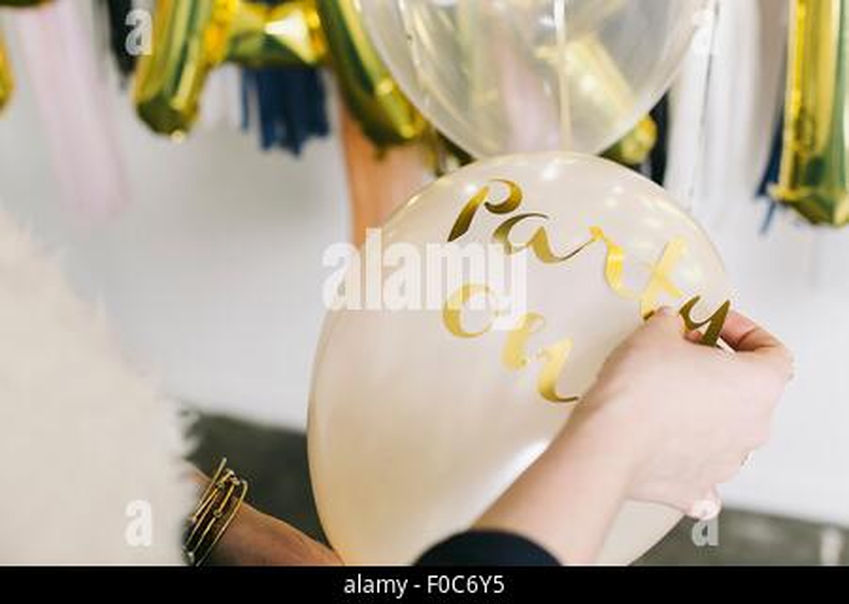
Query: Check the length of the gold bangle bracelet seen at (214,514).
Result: That's around 6.0 centimeters.
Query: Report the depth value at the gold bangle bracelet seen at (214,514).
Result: About 91.1 centimeters.
